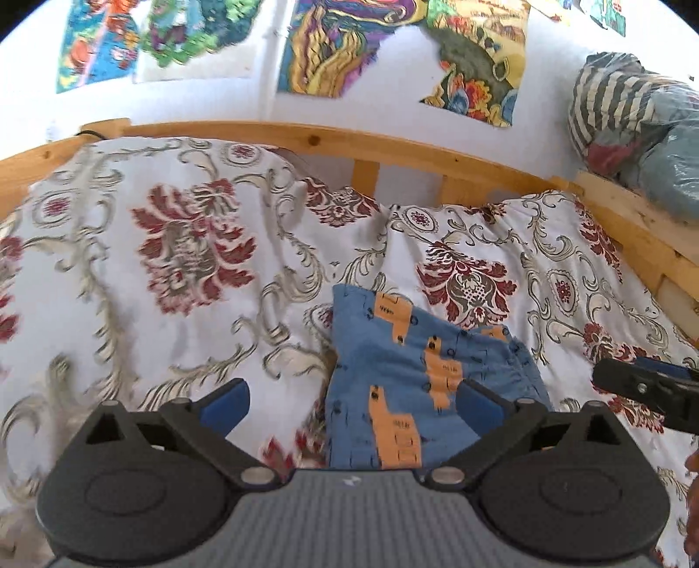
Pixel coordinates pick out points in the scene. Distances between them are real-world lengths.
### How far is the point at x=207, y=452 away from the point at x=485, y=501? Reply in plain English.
The distance of the point at x=207, y=452 from the point at x=485, y=501 is about 6.1 centimetres.

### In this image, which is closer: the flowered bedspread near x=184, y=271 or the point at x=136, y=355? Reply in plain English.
Of the point at x=136, y=355 and the flowered bedspread near x=184, y=271, the one nearer the lens is the point at x=136, y=355.

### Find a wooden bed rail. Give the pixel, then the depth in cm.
x=393, y=149, 57.7 centimetres

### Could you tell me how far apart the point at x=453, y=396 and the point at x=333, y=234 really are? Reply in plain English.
The straight-line distance between the point at x=453, y=396 and the point at x=333, y=234 is 29.7 centimetres.

